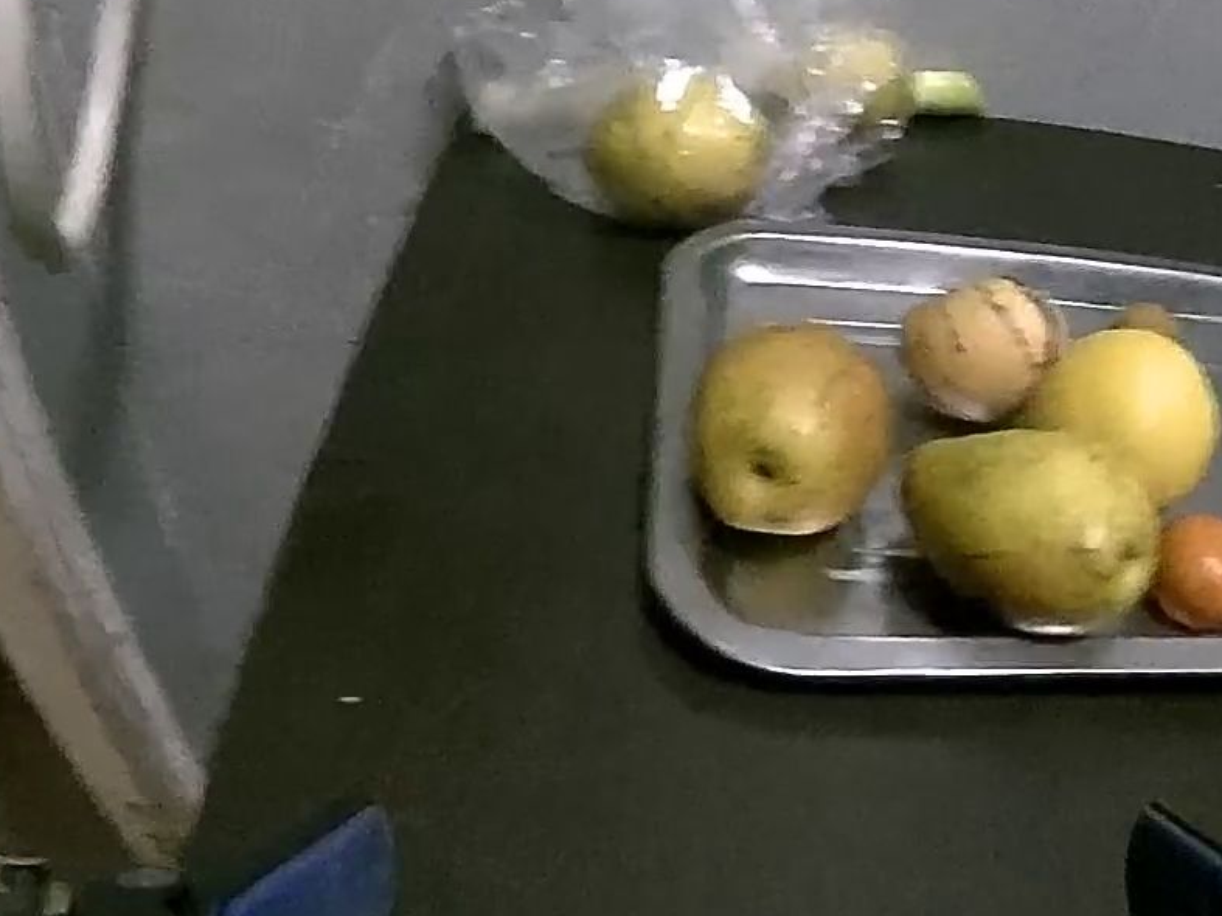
If a plate must go to the left of both the brownish pear seen at <789, 427> and the green pear seen at <1028, 525> in the image, which one must it go beside, the green pear seen at <1028, 525> or the brownish pear seen at <789, 427>? Answer: the brownish pear
Would a robot be mistaken if it reported that the brownish pear seen at <789, 427> appears left of the green pear seen at <1028, 525> in the camera image? Answer: no
